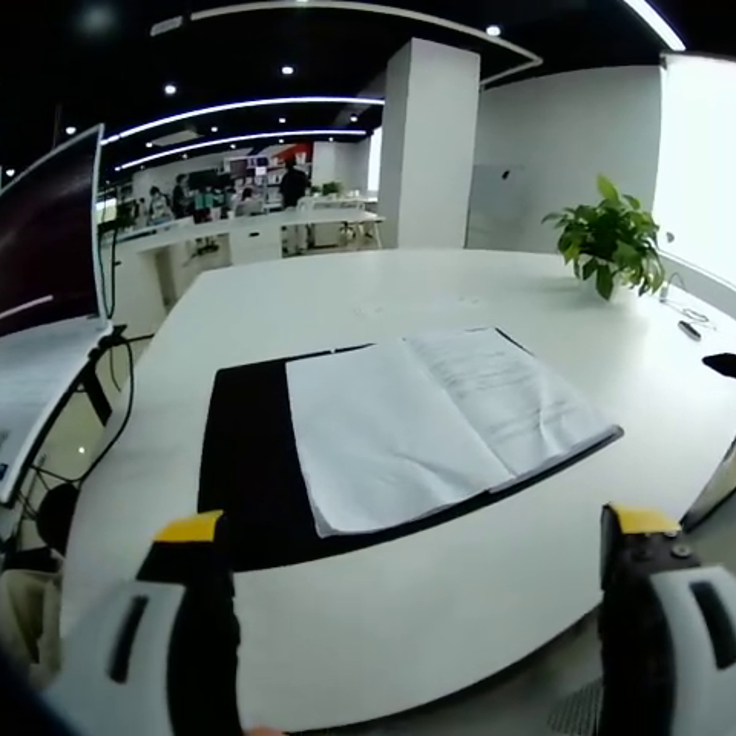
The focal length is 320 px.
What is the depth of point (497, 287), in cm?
84.2
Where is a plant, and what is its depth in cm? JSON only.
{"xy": [607, 241], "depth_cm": 75.2}
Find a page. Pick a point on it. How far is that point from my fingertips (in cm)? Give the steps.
Where the fingertips would meet: pixel (425, 518), depth ≈ 11.6 cm
Page: pixel (390, 453), depth ≈ 31.6 cm
Ahead = object depth − fingertip depth = 31.6 − 11.6 = 20.0 cm
Right of the fingertips ≈ -2.9 cm
Down from the fingertips ≈ 2.8 cm
Straight-line distance = √(ahead² + right² + down²) = √(20.0² + (-2.9)² + 2.8²) = 20.4 cm
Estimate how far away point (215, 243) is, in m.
4.27
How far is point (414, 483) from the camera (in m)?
0.28
